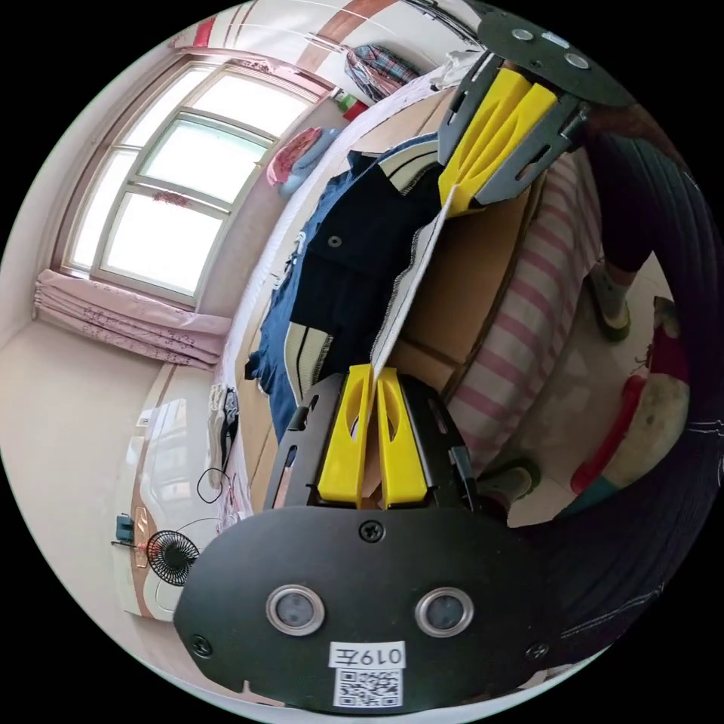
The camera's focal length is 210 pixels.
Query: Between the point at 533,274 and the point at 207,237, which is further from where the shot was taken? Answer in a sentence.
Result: It's the point at 207,237.
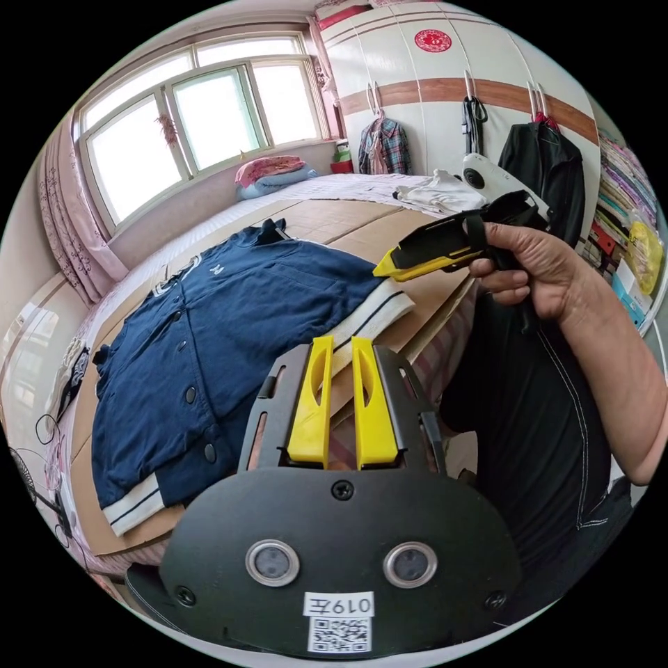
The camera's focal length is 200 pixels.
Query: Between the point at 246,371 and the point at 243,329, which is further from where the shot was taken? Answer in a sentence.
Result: It's the point at 243,329.
